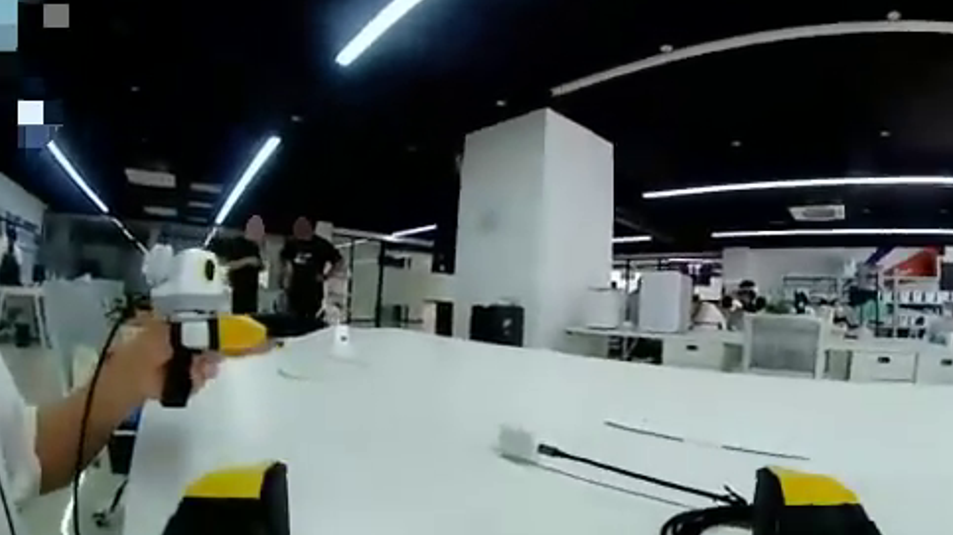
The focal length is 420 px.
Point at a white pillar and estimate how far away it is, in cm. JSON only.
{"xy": [539, 174], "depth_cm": 327.1}
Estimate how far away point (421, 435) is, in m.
0.483
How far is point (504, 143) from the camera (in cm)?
357.1
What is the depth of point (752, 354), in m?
1.911
